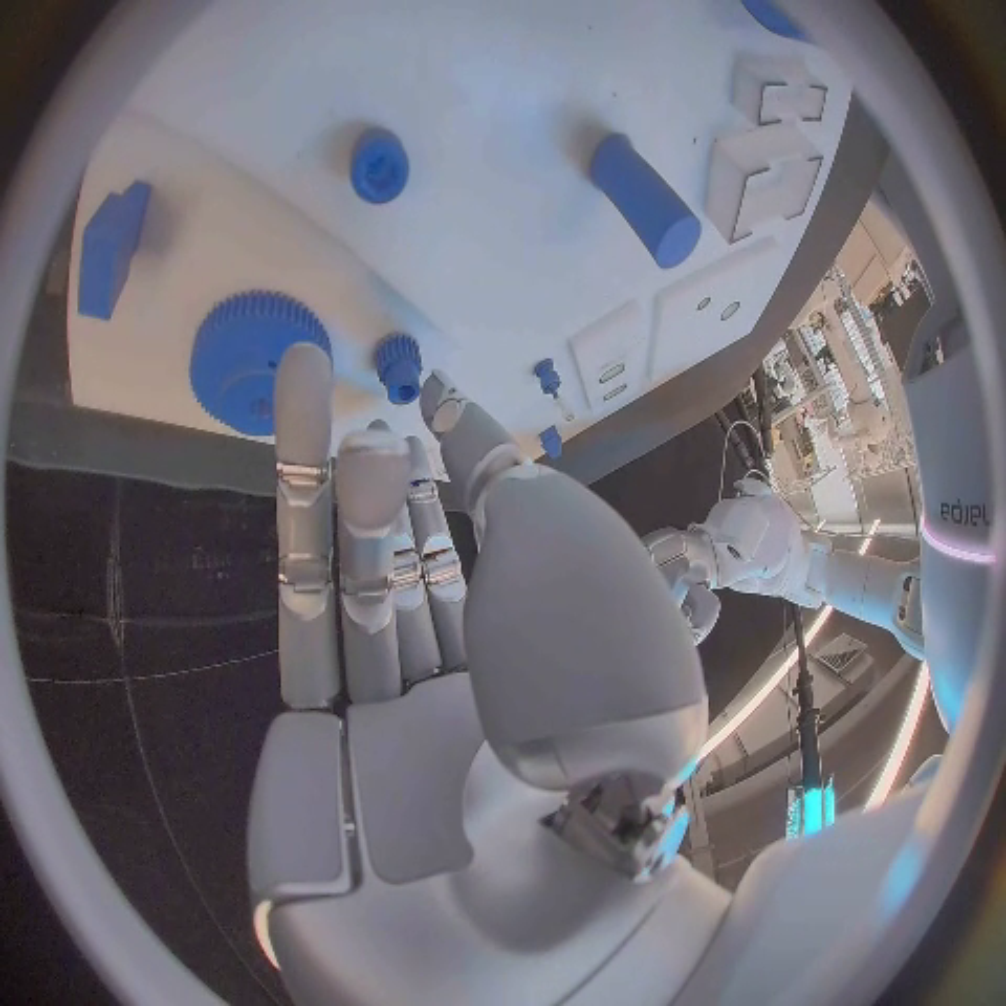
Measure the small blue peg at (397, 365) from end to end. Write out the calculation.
Actual span ~ 2.9 cm
Edges: (397, 332), (397, 403)
Span in the image = 403 - 332 = 71 px
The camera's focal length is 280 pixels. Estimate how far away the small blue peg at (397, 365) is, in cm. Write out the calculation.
Depth = focal length * actual span / span in the image = 280 * 2.9 / 71 = 11.4 cm
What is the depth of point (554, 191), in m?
0.079
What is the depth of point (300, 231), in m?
0.062
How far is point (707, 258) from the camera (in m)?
0.126
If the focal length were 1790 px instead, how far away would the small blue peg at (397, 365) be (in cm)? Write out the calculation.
Depth = focal length * actual span / span in the image = 1790 * 2.9 / 71 = 73.1 cm
